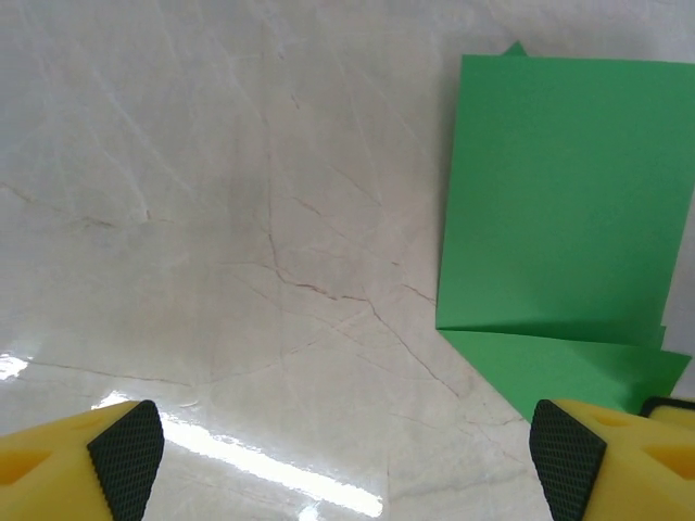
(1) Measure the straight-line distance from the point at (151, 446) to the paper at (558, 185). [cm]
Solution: 16.4 centimetres
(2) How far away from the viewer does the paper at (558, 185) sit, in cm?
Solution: 16.8 centimetres
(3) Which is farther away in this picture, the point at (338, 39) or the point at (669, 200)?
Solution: the point at (669, 200)
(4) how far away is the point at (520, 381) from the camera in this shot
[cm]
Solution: 18.0 centimetres
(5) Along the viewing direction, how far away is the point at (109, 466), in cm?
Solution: 7.4 centimetres
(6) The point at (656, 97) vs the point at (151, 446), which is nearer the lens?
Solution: the point at (151, 446)
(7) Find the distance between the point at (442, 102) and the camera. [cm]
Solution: 16.1 centimetres
